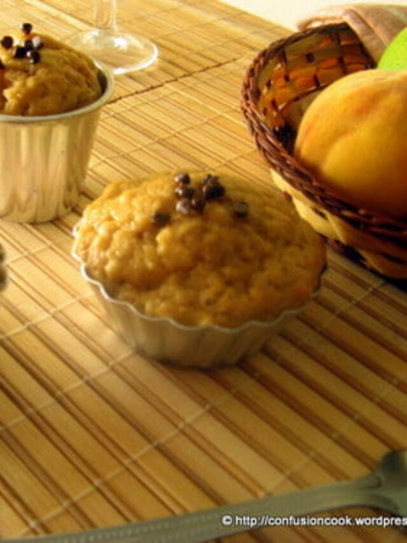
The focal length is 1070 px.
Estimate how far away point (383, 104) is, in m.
0.33
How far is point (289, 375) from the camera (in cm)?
32.4
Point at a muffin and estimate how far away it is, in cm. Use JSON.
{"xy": [197, 263], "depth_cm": 30.8}
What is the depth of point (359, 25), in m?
0.42
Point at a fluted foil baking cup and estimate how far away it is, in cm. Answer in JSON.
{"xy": [186, 337], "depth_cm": 30.1}
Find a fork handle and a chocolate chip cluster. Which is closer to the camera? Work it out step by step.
Fork handle: pixel (234, 514), depth ~ 27.7 cm
Chocolate chip cluster: pixel (198, 198), depth ~ 31.7 cm
Compare the depths: 27.7 < 31.7
Answer: fork handle
